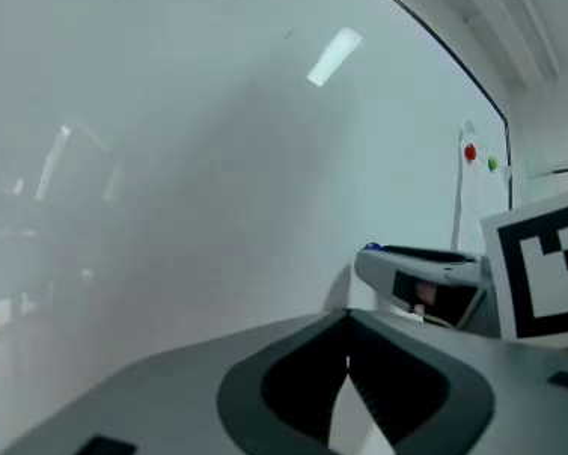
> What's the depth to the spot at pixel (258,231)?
183 millimeters
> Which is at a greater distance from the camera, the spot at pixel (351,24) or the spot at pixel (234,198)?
The spot at pixel (351,24)
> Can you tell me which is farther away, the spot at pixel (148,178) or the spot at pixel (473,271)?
The spot at pixel (148,178)
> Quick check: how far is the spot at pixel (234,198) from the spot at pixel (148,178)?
64 millimeters
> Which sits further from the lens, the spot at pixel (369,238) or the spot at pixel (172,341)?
The spot at pixel (369,238)
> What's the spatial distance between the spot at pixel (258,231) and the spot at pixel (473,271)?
151 millimeters
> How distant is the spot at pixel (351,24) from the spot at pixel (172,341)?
377 millimeters
